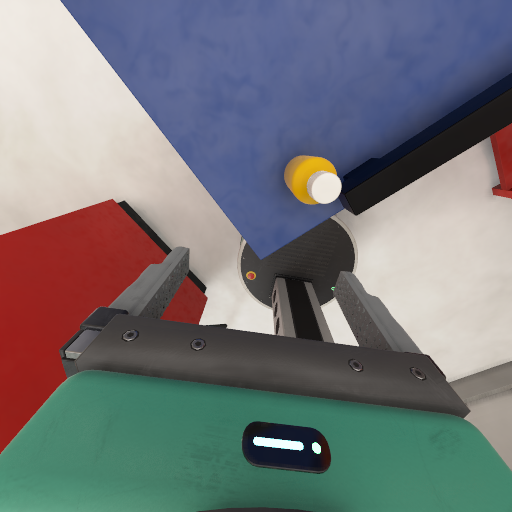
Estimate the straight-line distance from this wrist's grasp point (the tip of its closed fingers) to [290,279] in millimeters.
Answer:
916

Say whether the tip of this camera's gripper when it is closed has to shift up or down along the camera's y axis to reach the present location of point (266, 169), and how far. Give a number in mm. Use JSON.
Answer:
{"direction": "up", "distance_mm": 121}

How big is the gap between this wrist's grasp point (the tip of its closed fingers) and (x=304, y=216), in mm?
167

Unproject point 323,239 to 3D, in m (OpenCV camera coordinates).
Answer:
(0.304, -0.074, 0.988)

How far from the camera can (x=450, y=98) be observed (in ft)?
0.80

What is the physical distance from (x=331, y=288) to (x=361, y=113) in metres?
0.94

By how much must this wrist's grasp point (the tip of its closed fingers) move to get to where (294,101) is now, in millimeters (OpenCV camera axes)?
(37, -186, 84)

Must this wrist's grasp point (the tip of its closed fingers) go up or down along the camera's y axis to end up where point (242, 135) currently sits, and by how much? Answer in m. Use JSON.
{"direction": "up", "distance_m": 0.156}

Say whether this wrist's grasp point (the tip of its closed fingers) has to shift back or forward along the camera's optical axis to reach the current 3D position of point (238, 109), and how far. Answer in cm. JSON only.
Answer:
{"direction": "forward", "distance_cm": 8.8}

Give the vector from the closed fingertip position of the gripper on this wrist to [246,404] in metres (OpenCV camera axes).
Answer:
(-0.008, 0.025, -0.111)

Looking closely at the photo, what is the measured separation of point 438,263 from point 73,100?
211.0cm

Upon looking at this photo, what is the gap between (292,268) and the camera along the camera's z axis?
1056 millimetres

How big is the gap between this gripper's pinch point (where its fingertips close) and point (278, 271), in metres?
0.91

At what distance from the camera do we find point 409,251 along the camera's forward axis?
4.268ft

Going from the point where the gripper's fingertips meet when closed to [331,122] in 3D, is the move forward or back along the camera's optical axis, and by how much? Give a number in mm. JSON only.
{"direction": "forward", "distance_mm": 92}

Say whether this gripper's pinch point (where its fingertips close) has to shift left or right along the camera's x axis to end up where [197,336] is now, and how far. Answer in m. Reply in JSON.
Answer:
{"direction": "left", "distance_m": 0.025}

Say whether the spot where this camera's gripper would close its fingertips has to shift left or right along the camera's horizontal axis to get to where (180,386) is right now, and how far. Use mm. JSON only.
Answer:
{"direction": "left", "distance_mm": 25}

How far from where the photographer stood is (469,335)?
1576 mm

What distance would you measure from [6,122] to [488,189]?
2.42 metres

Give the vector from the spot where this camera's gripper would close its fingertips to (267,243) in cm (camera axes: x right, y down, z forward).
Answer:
(1.1, -3.0, 15.9)
